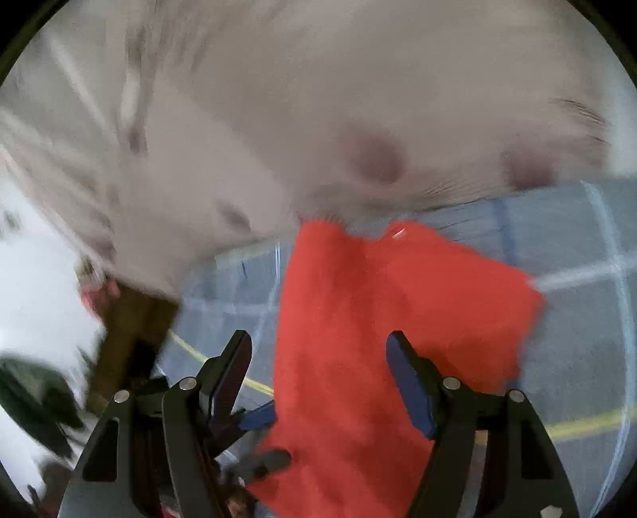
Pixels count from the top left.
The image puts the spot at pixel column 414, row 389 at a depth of 7.8 centimeters.
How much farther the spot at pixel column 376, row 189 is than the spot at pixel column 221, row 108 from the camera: 6.1 centimeters.
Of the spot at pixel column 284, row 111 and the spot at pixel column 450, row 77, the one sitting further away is the spot at pixel column 284, row 111.
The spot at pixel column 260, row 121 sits 18.5 centimeters from the camera.
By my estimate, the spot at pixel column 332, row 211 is 29.6 centimeters from the camera.
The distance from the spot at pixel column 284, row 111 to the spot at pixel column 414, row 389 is 20.6 centimeters.
